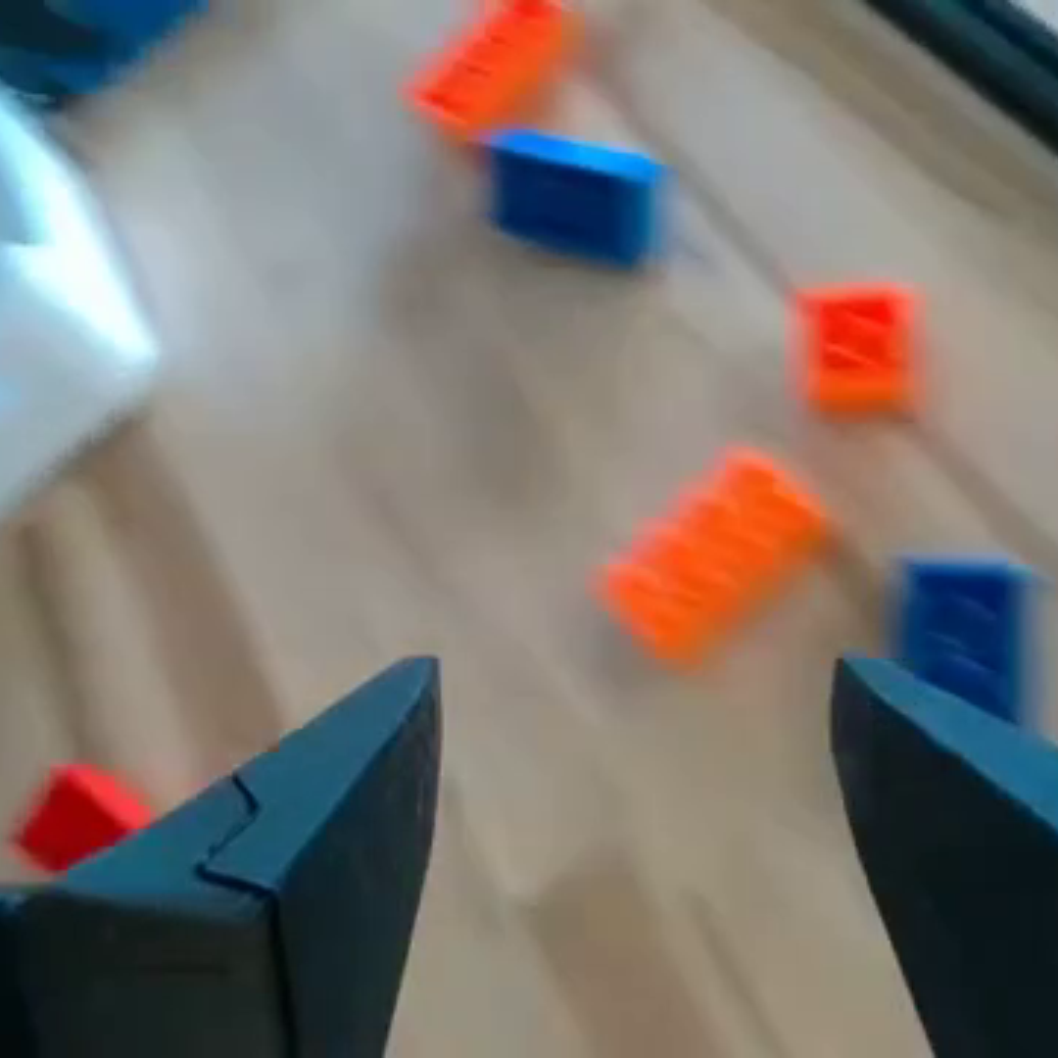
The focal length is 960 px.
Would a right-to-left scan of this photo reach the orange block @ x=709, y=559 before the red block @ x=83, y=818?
yes
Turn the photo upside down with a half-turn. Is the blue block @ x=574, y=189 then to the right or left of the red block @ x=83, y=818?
left
